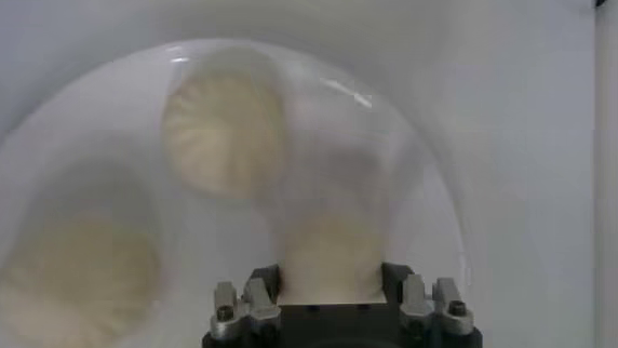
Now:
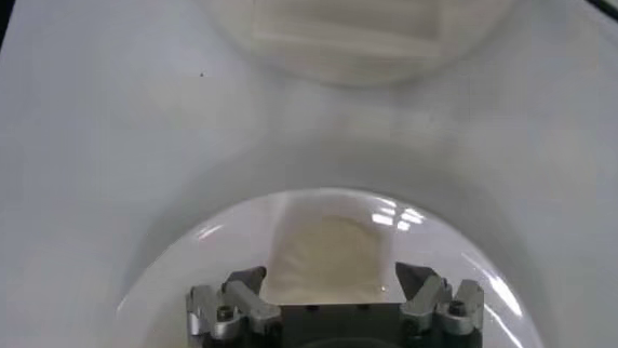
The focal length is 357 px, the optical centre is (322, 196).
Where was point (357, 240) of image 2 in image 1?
[259, 102]
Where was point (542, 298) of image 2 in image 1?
[446, 155]
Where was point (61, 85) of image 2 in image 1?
out of view
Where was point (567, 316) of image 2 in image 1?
[469, 170]
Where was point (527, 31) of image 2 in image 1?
out of view
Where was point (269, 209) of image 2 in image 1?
[158, 68]
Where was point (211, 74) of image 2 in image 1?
out of view
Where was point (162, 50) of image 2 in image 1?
out of view
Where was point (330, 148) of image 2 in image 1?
[225, 15]
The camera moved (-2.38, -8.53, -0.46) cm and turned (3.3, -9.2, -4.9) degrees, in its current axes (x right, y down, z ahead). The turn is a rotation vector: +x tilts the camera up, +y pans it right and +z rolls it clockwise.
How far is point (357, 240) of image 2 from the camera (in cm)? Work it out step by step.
In image 1: (259, 102)
Lens distortion: small
With the camera's turn undone = (259, 102) rotated by (-3.3, 9.2, 4.9) degrees = (324, 122)
Disparity in y = 122 - 240 = -118 px
Pixels from centre = 122 - 196 = -74 px
Depth = (focal length × move down - pixels from centre × move ahead) / disparity = (357 × (-8.53) - (-74) × (-0.46)) / (-118) = (-3045.21 - 34.04) / (-118) = -3079.25 / (-118) = 26.1 cm
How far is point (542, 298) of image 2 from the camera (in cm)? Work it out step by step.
In image 1: (446, 155)
Lens distortion: small
With the camera's turn undone = (446, 155) rotated by (-3.3, 9.2, 4.9) degrees = (516, 188)
Disparity in y = 188 - 298 = -110 px
Pixels from centre = 188 - 196 = -8 px
Depth = (focal length × move down - pixels from centre × move ahead) / disparity = (357 × (-8.53) - (-8) × (-0.46)) / (-110) = (-3045.21 - 3.68) / (-110) = -3048.89 / (-110) = 27.7 cm
